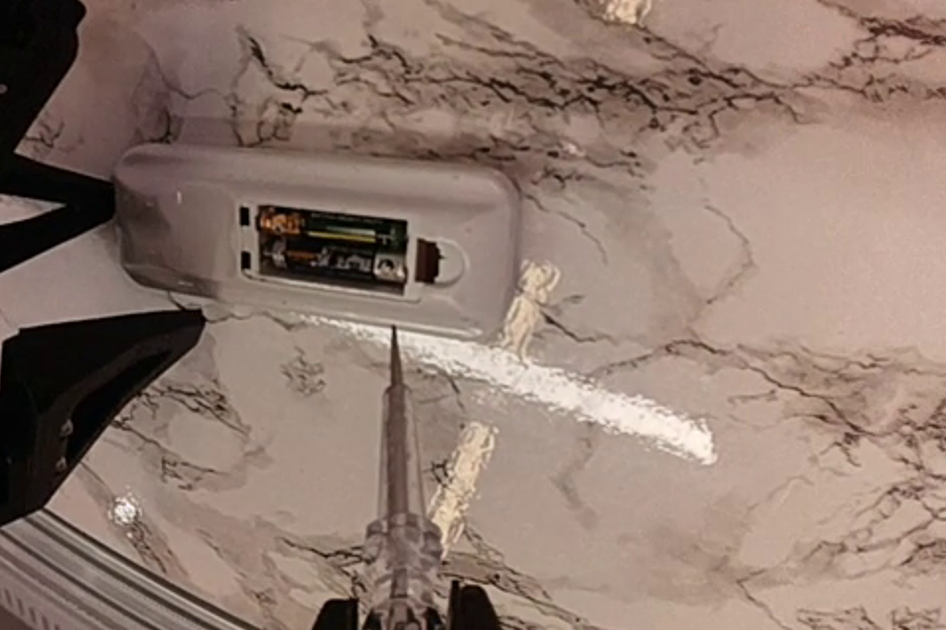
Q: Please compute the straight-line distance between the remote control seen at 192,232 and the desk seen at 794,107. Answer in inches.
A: Close to 7.0 in.
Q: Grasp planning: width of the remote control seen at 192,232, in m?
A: Looks like 0.045 m.
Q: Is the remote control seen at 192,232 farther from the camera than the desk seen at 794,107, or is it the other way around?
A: The more distant is the remote control.
